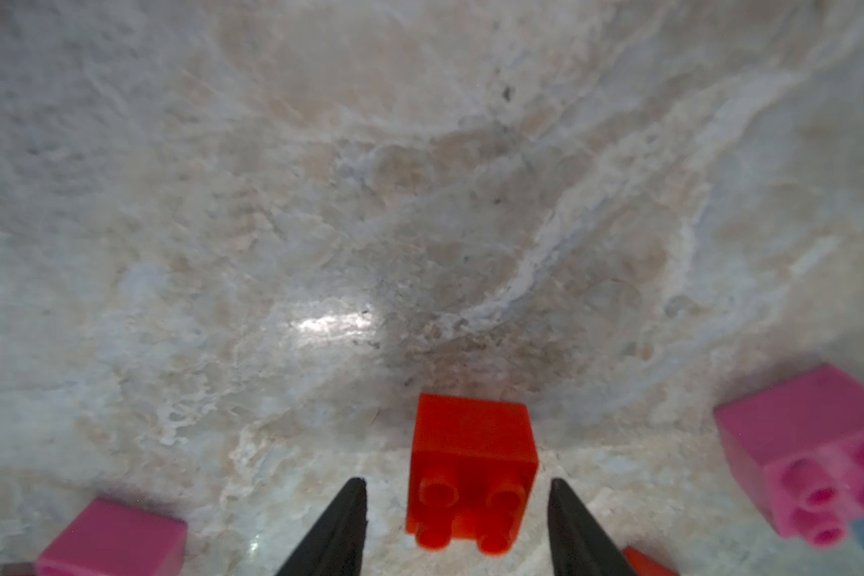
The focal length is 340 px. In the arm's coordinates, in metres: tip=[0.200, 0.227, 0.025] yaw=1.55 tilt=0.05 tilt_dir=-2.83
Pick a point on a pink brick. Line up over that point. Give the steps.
Pink brick: pixel (817, 445)
Where the gripper would land: (465, 496)
Offset right in the picture: about 0.085 m
Offset up in the picture: about 0.023 m
Picture right, in the arm's axes = (cos(yaw), sin(yaw)) = (cos(1.55), sin(1.55)) = (0.021, 1.000)
Picture up, in the arm's axes = (-sin(yaw), cos(yaw)) = (-1.000, 0.021)
Move = offset right * picture right + offset up * picture up = 0.085 * (0.021, 1.000) + 0.023 * (-1.000, 0.021) = (-0.021, 0.085) m
Goal = tip + move = (0.200, 0.227) + (-0.021, 0.085) = (0.179, 0.312) m
Length of the move = sqrt((-0.021)^2 + 0.085^2) = 0.088 m
Lined up before the move (within 0.02 m)? 0.088 >= 0.02, so no
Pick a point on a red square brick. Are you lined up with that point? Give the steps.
Red square brick: pixel (471, 445)
Where the gripper would land: (465, 496)
Offset right in the picture: about 0.002 m
Offset up in the picture: about 0.021 m
Picture right, in the arm's axes = (cos(yaw), sin(yaw)) = (cos(1.55), sin(1.55)) = (0.021, 1.000)
Picture up, in the arm's axes = (-sin(yaw), cos(yaw)) = (-1.000, 0.021)
Move = offset right * picture right + offset up * picture up = 0.002 * (0.021, 1.000) + 0.021 * (-1.000, 0.021) = (-0.021, 0.002) m
Goal = tip + move = (0.200, 0.227) + (-0.021, 0.002) = (0.179, 0.229) m
Length of the move = sqrt((-0.021)^2 + 0.002^2) = 0.021 m
Lined up (within 0.02 m)? 0.021 >= 0.02, so no
